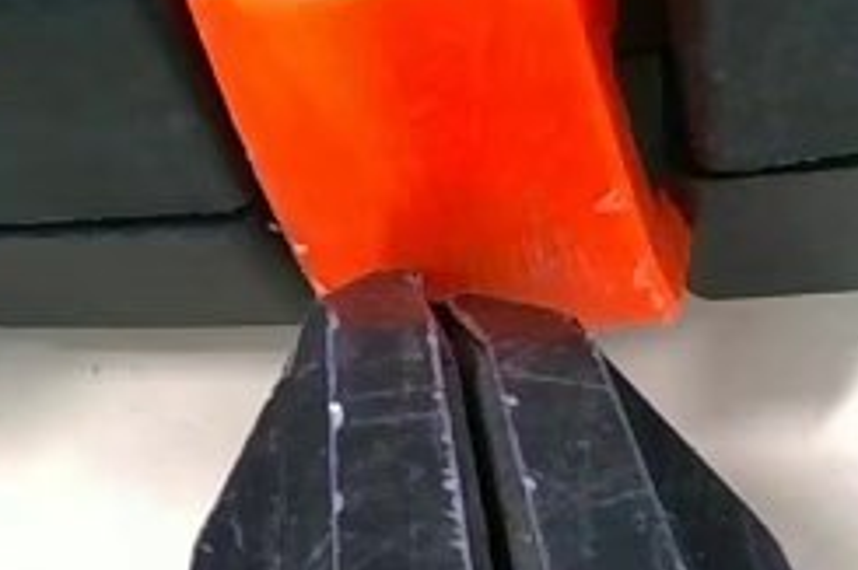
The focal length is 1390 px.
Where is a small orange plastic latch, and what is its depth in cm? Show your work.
Position in the image: (429, 110)
Endpoints: (263, 184), (615, 80)
Apparent size = sqrt((615 - 263)**2 + (184 - 80)**2) = 367 px
Physical size ~ 2.7 cm
Distance from the camera = focal length * physical size / apparent size = 1390 * 2.7 / 367 = 10.2 cm
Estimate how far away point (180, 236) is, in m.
0.119
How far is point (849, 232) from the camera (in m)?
0.111
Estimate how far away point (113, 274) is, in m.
0.129
